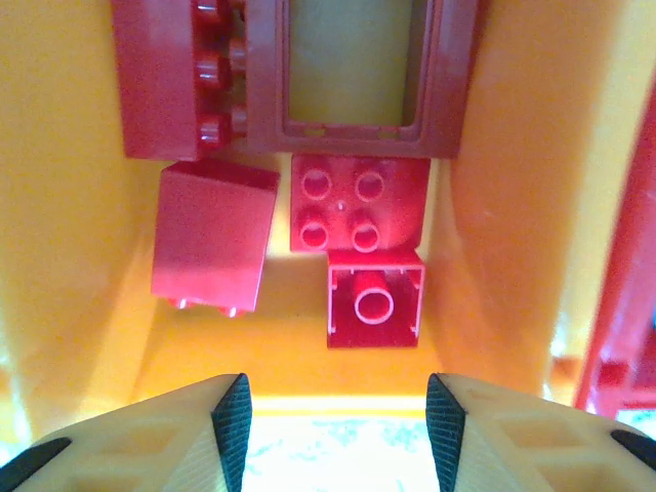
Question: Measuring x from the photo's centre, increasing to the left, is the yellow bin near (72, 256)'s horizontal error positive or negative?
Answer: positive

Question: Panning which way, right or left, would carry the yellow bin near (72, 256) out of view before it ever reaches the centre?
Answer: right

